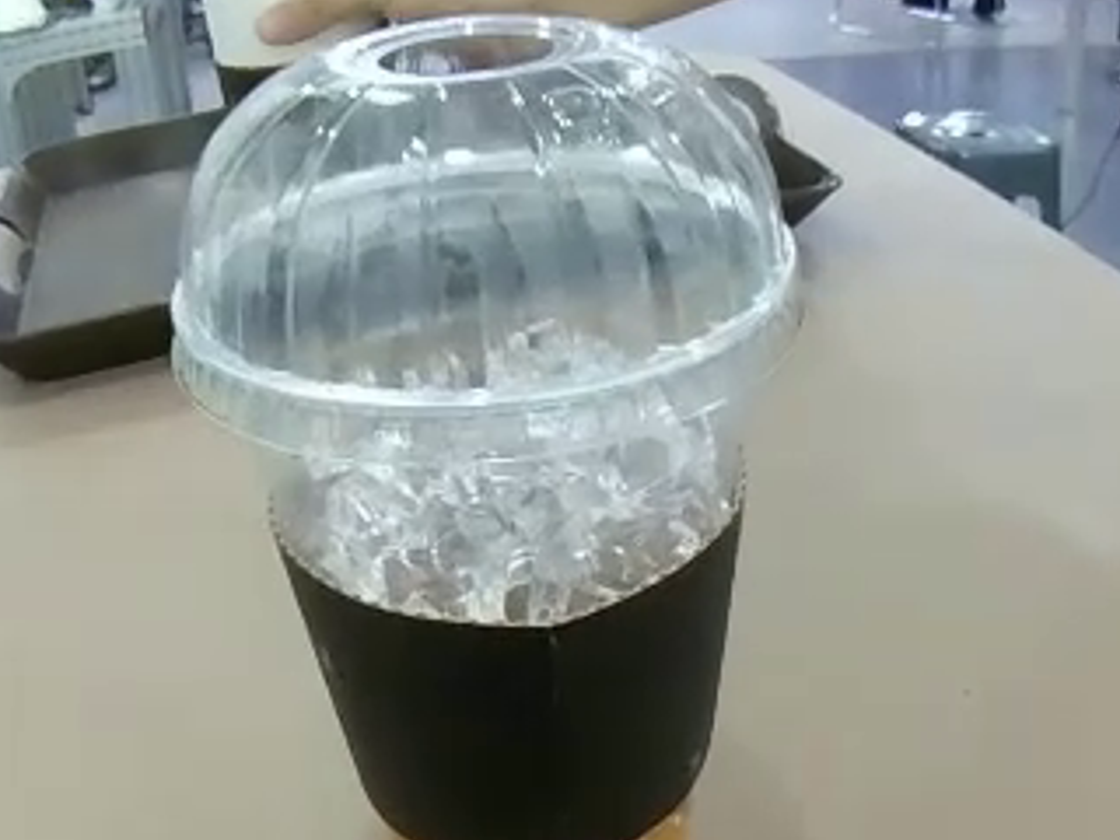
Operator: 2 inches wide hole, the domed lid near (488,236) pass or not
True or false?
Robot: False
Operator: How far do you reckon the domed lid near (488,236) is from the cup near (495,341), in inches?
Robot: 0.5 inches
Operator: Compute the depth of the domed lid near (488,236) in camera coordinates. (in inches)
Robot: 6.0 inches
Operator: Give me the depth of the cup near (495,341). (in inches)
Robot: 6.0 inches
